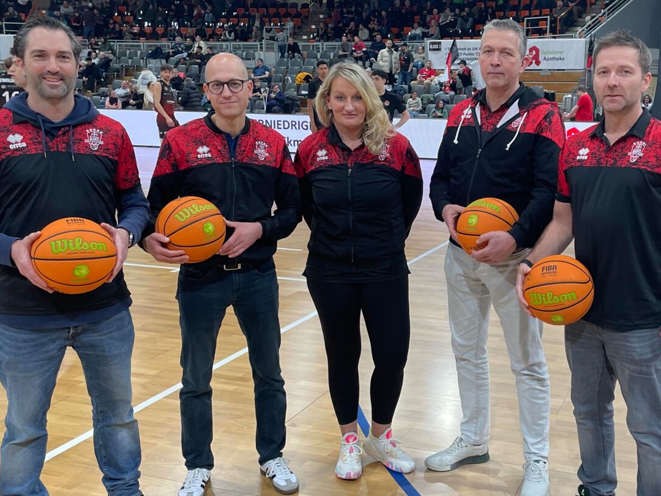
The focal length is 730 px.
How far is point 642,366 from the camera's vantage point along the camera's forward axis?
2442 mm

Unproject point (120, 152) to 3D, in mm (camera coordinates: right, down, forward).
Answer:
(-728, -333, 2562)

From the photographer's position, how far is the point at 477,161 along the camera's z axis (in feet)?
9.82

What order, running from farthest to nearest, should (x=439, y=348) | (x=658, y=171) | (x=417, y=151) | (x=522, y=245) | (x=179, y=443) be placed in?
(x=417, y=151), (x=439, y=348), (x=179, y=443), (x=522, y=245), (x=658, y=171)

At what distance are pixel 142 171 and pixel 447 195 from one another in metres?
10.2

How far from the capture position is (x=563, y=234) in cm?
272

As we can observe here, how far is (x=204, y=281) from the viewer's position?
9.55 feet

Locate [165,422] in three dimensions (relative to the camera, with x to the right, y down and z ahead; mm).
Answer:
(-851, 899, 3806)

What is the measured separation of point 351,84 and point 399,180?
1.55 ft

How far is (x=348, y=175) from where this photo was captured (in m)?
3.01

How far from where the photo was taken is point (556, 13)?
20641 mm

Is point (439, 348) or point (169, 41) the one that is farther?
point (169, 41)

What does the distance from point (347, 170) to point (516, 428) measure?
1692mm

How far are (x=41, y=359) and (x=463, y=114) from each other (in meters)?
1.90

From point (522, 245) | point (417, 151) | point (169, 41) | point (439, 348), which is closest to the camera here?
point (522, 245)

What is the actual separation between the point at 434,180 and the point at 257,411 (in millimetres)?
1262

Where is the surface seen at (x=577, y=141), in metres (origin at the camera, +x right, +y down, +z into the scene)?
(0.86, -0.37, 2.56)

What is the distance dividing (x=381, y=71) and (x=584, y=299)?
6.28 metres

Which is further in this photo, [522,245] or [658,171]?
[522,245]

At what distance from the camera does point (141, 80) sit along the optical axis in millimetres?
16864

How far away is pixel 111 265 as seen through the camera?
2.38 metres

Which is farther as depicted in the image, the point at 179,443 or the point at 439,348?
the point at 439,348

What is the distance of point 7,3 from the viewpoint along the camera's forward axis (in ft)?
92.9
